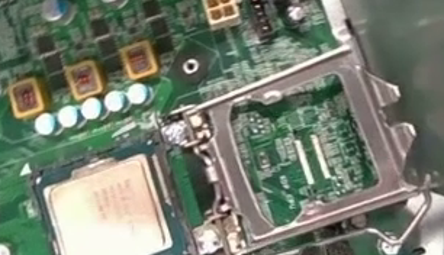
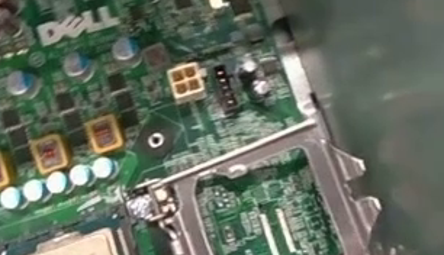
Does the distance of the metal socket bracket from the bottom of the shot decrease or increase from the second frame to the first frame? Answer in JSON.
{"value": "increase"}
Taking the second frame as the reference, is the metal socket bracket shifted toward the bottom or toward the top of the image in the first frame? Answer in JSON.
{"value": "toward the top"}
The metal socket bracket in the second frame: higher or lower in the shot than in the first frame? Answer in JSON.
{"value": "lower"}
